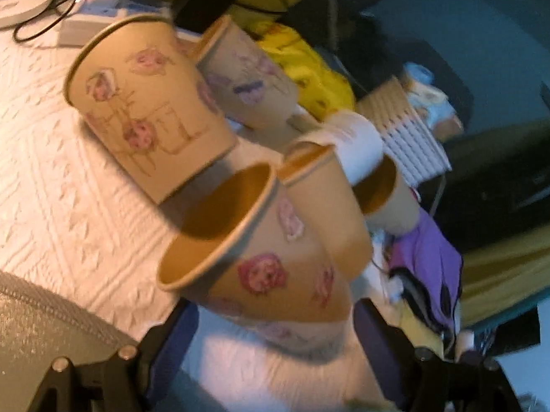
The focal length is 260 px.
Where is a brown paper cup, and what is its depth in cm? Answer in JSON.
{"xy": [243, 257], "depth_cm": 8.5}
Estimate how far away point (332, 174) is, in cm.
13.6
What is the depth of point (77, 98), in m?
0.08
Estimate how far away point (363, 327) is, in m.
0.10
